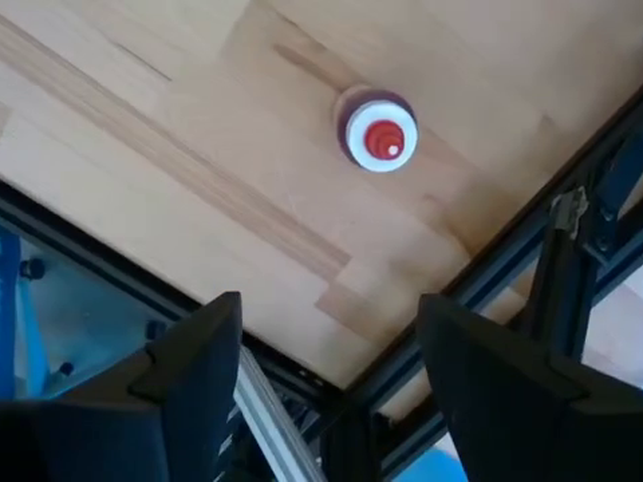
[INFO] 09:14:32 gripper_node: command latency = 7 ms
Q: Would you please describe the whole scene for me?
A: The photo looks down on a light wooden surface where a small bottle with a red and white top is standing. Dark metal bars form a frame around part of the surface, and there are some blue items at the left edge. Two dark gripper fingers reach in from the bottom of the view.
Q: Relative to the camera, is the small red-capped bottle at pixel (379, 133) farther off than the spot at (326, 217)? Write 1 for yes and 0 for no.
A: 0
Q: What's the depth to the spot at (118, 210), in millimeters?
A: around 286 millimetres
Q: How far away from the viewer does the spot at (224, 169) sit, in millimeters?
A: around 275 millimetres
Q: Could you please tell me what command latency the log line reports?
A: It reports 7 ms.
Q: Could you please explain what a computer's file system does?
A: A file system organises how data is stored, named and found on a storage device.
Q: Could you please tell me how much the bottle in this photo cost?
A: I'm sorry, but the bottle's price can't be told from this photo.
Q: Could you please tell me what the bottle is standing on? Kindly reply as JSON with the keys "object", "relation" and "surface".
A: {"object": "bottle", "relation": "on", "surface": "wooden surface"}
